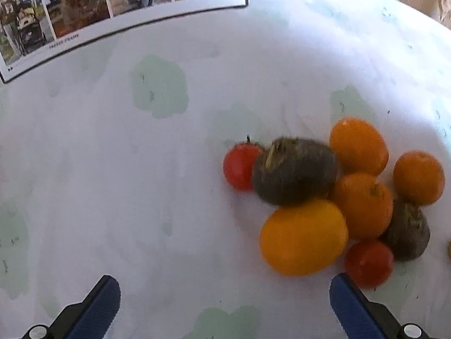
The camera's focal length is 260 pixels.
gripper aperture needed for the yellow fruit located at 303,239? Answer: 43 mm
